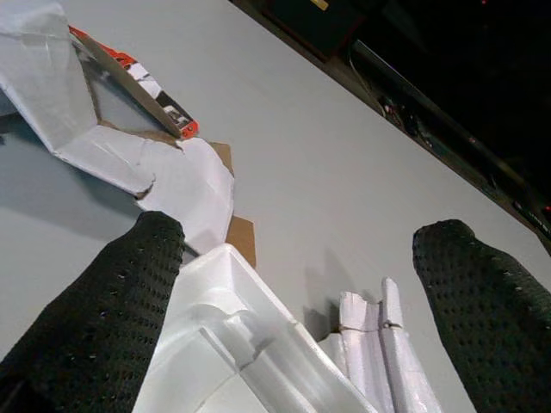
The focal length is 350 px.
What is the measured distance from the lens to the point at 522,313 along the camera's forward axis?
0.206ft

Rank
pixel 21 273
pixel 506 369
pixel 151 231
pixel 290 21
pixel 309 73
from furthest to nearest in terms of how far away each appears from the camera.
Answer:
pixel 290 21
pixel 309 73
pixel 21 273
pixel 151 231
pixel 506 369

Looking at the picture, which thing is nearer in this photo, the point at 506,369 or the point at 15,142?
the point at 506,369

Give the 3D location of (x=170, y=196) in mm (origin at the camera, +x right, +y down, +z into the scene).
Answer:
(-59, -2, 195)

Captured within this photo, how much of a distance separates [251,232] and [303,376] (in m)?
0.11

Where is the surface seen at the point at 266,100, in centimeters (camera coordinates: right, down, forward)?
(-1.1, -11.4, 39.9)

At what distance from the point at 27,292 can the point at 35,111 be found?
79mm

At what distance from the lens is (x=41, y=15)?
7.39 inches

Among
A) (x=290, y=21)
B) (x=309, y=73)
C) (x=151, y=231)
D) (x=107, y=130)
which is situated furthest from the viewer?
(x=290, y=21)

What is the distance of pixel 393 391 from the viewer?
20.5 cm

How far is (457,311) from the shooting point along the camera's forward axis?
3.21 inches

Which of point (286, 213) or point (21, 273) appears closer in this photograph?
point (21, 273)

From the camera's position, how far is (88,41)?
0.22m

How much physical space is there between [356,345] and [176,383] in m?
0.11

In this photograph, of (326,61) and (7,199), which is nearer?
(7,199)

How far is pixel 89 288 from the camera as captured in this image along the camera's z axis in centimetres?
6.4

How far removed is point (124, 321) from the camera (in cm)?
6.6

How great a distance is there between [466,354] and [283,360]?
112mm

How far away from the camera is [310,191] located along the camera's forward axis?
33.6cm

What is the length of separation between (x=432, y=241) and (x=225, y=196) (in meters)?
0.16

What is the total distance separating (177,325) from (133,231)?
3.71 inches

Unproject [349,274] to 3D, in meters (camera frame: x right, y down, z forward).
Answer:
(0.061, 0.062, 0.292)

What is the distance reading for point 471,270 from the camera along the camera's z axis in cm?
7.7
